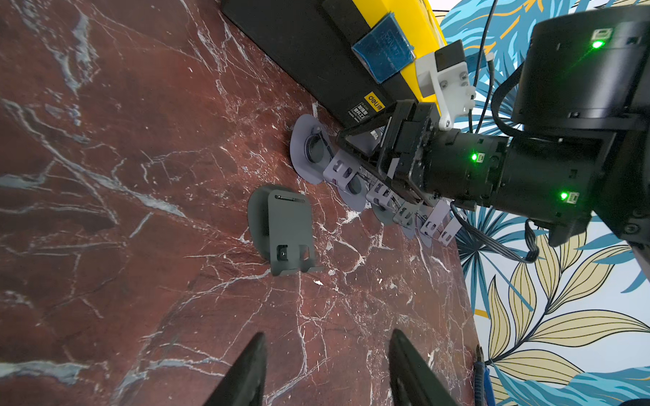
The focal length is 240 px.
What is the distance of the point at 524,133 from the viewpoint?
0.175 meters

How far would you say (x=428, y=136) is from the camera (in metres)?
0.212

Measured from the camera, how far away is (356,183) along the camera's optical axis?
40.6cm

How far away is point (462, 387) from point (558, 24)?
2.019ft

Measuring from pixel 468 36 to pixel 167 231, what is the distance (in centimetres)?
60.9

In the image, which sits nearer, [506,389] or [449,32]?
[449,32]

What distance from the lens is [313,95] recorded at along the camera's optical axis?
15.33 inches

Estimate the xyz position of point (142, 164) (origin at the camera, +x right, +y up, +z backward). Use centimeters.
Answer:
(-14.1, 2.8, -19.0)

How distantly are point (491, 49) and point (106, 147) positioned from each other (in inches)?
26.29

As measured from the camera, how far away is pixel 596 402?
21.13 inches

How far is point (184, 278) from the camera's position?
7.49 inches

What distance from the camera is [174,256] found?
0.621ft

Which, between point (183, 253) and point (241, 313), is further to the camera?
point (241, 313)

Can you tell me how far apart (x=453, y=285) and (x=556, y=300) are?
0.261 meters

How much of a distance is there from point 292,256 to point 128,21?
0.804 feet

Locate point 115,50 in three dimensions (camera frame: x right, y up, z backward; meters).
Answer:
(-0.169, 0.116, -0.198)

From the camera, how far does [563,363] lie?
0.588 metres

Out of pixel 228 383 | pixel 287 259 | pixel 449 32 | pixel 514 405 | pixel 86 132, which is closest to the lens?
pixel 228 383

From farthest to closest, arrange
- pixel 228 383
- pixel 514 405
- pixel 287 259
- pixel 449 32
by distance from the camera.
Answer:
pixel 514 405 > pixel 449 32 > pixel 287 259 > pixel 228 383

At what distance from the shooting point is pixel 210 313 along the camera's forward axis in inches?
7.72

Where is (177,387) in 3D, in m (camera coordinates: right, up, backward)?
(-0.101, -0.119, -0.168)

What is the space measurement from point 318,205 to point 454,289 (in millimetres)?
524

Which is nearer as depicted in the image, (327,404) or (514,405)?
(327,404)
